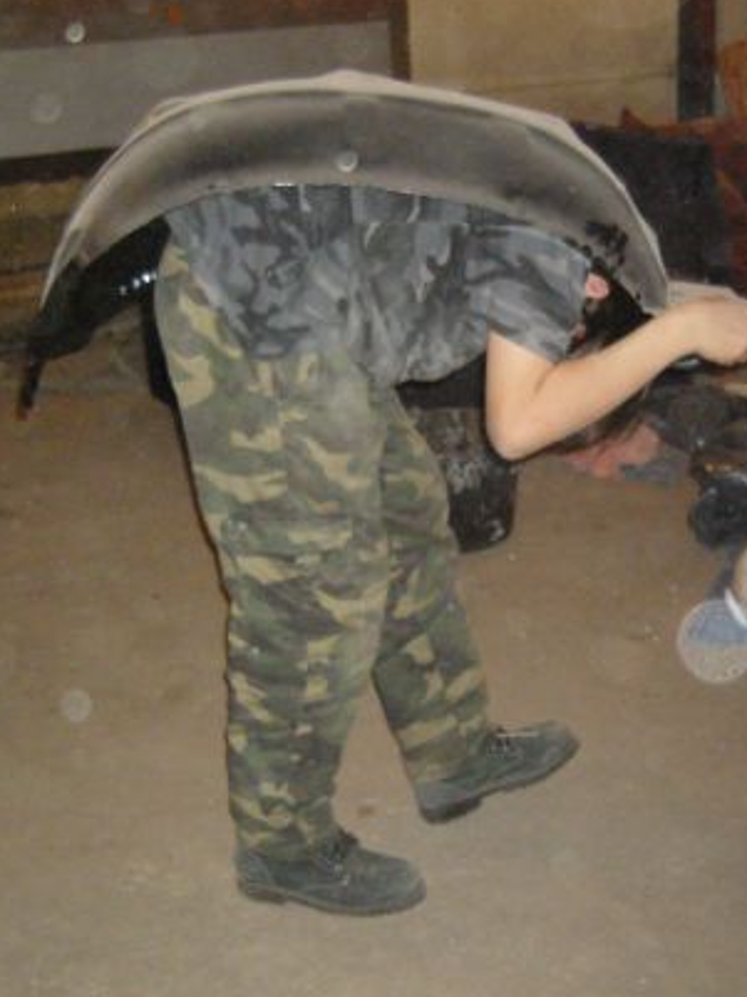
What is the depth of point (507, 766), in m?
2.630
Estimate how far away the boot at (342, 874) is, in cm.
245.0
